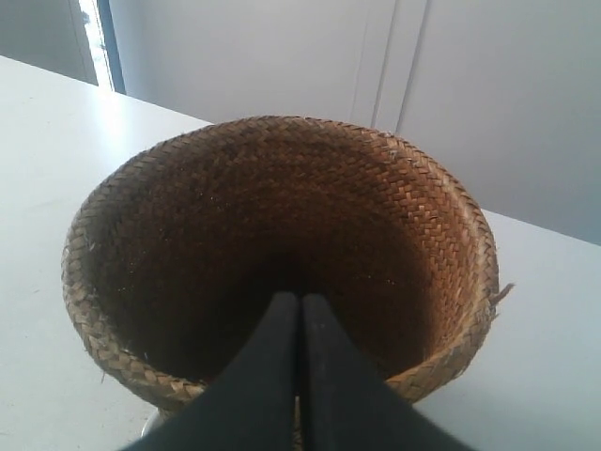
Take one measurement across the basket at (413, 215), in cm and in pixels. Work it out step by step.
True size: about 24.3 cm
Edge pixels: (62, 268), (495, 253)
Apparent size = sqrt((495 - 62)^2 + (268 - 253)^2) = 433 px
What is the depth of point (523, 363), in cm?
49.3
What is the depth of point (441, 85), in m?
1.188
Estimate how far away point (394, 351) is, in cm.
44.1
